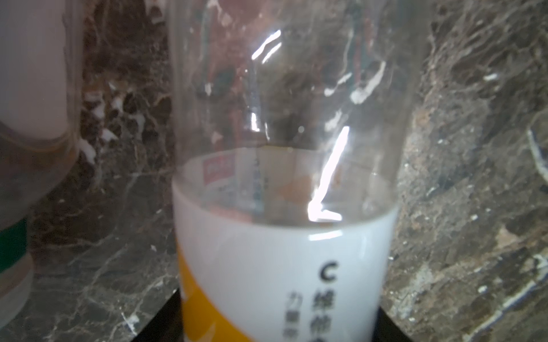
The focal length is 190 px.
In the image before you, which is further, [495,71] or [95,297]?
[95,297]

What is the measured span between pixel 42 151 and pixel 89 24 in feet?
0.21

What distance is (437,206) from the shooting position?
0.11m

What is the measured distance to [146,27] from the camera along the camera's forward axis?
0.09 m

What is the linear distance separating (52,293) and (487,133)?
0.26m

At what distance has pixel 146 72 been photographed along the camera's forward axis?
0.09m

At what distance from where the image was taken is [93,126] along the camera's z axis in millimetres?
94

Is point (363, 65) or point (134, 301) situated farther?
point (134, 301)

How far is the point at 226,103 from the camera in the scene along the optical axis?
9.3 cm

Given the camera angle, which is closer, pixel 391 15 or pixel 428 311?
pixel 391 15

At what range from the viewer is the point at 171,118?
9.4 cm

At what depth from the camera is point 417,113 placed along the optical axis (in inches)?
3.85

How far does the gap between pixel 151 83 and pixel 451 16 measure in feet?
0.47

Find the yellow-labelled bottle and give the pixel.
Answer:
[282,254]

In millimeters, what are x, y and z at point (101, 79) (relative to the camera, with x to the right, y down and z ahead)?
(-77, -37, 89)

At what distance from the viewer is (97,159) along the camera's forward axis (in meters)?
0.10

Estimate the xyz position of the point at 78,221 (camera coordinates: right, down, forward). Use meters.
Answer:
(-0.104, 0.029, 0.105)

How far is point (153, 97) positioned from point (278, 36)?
6.4 cm
